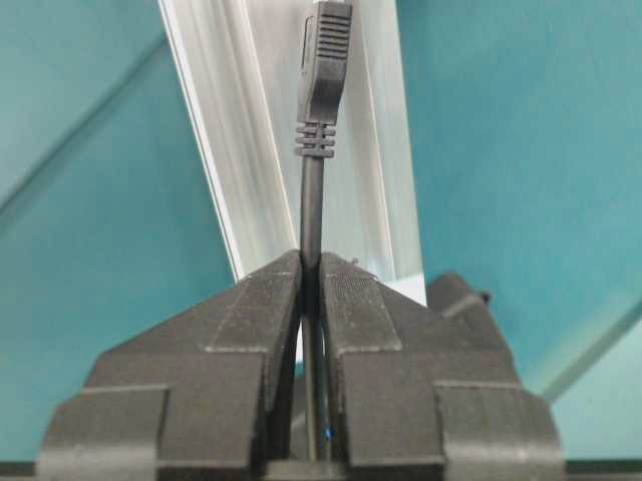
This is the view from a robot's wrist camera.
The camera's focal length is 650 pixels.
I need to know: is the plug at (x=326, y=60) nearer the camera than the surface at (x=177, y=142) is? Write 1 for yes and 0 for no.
1

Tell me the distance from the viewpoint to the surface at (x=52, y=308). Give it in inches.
Looks like 8.4 in.

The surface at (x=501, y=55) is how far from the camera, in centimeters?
22.2 cm, roughly.

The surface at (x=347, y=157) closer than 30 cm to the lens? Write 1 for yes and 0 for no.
1

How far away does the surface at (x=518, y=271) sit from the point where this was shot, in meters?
0.265 m from the camera.

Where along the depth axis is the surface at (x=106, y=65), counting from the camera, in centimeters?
Approximately 18.5 cm.

